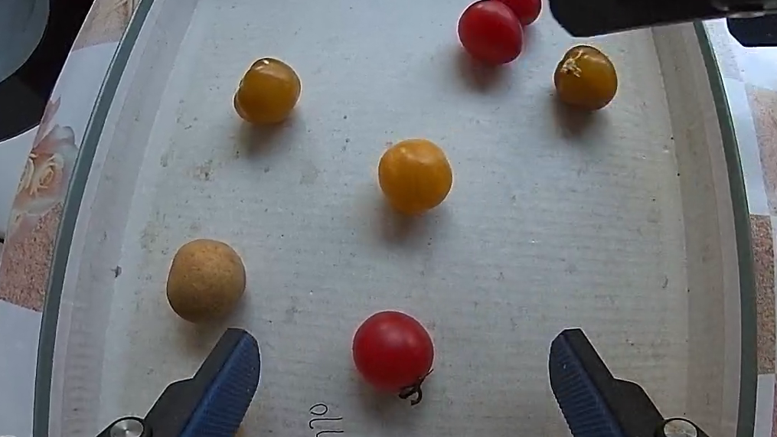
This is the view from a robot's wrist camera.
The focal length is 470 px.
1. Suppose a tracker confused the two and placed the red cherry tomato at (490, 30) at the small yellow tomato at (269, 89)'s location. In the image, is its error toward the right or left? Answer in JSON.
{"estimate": "left"}
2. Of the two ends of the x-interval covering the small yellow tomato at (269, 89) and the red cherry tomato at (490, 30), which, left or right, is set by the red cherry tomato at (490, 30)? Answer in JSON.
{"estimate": "right"}
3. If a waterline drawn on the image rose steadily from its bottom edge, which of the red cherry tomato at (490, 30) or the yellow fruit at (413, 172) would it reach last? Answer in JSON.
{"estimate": "the red cherry tomato"}
